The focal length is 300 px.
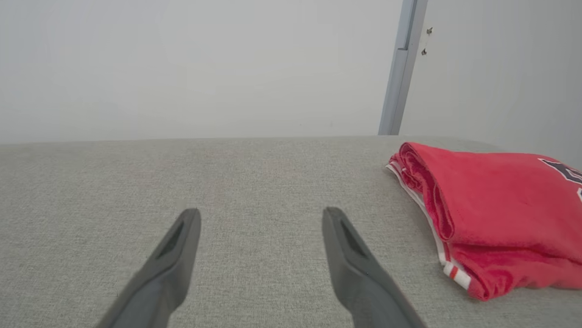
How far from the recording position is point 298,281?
8.71 inches

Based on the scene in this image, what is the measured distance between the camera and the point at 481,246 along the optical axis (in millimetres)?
247

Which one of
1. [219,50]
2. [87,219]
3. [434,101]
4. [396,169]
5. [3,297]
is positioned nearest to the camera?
[3,297]

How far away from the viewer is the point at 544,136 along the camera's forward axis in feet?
2.714

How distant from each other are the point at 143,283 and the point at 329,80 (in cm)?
60.3

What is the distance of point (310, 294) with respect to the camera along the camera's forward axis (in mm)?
213

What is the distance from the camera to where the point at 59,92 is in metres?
0.532

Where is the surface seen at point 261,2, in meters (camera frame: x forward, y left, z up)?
(0.526, 0.052, 0.287)

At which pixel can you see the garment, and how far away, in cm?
(516, 214), 25.5 cm

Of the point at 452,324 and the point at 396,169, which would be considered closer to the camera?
the point at 452,324

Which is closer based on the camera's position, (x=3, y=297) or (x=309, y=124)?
(x=3, y=297)

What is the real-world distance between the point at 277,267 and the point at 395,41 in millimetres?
546

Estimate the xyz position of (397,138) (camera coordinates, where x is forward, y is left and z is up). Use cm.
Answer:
(46.3, -15.5, 3.8)

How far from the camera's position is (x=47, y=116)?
550 mm

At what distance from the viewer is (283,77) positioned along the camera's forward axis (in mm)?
605

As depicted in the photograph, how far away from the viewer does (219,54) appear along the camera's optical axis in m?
0.559

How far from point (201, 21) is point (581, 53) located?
2.775 feet

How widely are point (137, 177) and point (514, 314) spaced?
13.73 inches
